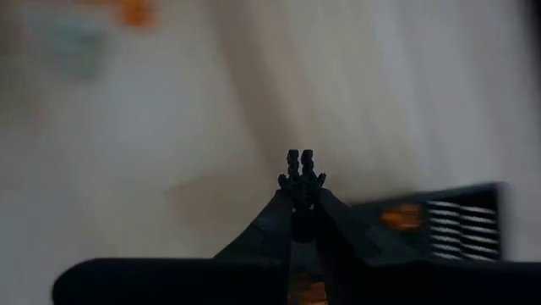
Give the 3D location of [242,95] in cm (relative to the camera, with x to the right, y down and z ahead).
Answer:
(-2.1, -4.0, 18.9)

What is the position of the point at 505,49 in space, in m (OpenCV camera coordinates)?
(0.207, -0.093, 0.243)

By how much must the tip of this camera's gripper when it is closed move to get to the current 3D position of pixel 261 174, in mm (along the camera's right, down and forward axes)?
(-19, -4, 83)

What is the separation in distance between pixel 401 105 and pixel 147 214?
0.203m

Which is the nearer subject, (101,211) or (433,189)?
(101,211)

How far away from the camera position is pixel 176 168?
17.9 cm

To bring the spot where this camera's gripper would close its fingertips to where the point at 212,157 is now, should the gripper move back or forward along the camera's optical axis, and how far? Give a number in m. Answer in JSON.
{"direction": "forward", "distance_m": 0.075}

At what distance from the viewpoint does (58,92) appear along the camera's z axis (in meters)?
0.163

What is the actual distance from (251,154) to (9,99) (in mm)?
145

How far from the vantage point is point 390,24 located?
0.215 meters

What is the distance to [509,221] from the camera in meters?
0.245

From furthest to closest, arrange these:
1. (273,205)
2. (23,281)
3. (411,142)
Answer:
(411,142)
(23,281)
(273,205)

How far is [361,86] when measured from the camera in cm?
21.0

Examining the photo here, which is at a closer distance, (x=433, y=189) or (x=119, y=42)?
(x=119, y=42)

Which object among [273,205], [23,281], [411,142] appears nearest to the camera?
[273,205]

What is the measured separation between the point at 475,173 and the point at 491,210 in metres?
0.069

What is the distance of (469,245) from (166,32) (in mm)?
253

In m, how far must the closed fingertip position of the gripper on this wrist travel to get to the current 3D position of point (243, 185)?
0.086

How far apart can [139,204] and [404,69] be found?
0.218 m

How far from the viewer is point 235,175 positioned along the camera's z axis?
7.40 inches

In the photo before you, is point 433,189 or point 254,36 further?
point 433,189

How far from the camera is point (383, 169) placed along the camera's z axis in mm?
215

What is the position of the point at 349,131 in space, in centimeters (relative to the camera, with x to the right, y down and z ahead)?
(5.7, -1.7, 20.8)

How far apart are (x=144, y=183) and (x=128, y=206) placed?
17mm

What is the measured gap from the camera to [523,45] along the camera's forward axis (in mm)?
247

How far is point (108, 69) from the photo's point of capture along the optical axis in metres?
0.169

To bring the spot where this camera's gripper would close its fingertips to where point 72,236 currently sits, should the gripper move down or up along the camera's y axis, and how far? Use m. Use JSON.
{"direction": "down", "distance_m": 0.032}
